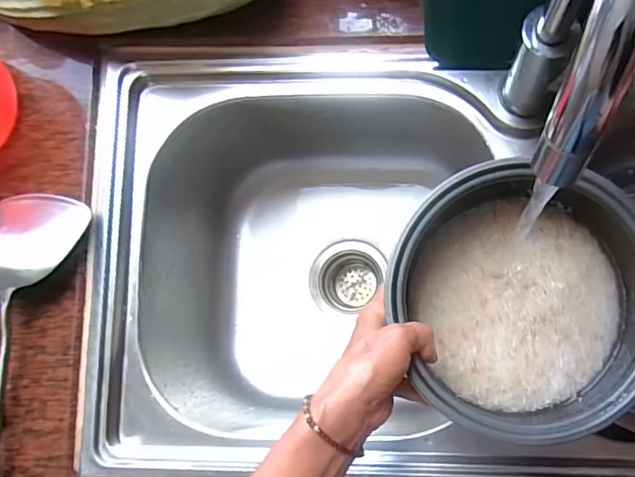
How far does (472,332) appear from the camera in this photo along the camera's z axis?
411 mm

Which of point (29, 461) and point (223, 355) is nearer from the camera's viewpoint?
point (29, 461)

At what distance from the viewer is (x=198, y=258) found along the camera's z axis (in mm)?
662

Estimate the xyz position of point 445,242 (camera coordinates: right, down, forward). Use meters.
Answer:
(0.113, 0.004, 0.430)

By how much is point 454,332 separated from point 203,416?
0.284 m

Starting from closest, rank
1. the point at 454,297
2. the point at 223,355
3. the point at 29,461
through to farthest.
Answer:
the point at 454,297 < the point at 29,461 < the point at 223,355

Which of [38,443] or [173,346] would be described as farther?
[173,346]

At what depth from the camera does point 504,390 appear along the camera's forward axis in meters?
0.395

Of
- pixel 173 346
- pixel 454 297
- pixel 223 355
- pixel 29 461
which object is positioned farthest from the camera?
pixel 223 355

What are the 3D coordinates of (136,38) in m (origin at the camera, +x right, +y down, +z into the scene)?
(-0.169, -0.193, 0.571)

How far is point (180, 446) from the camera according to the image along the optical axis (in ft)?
1.661

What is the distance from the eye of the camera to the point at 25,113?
589 millimetres

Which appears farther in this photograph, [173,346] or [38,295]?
[173,346]

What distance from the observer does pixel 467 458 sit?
437 millimetres

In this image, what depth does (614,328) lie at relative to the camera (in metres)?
0.384

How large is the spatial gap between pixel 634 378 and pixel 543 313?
9.6cm

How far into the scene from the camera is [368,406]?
0.313 m

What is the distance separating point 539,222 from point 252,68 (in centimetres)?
34.4

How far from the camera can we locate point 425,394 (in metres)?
0.342

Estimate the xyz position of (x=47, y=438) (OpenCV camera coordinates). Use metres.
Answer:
(-0.247, 0.192, 0.523)

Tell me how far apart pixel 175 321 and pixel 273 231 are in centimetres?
19.0

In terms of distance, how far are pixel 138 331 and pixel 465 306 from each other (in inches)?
13.04

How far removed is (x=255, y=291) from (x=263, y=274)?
2.5 cm
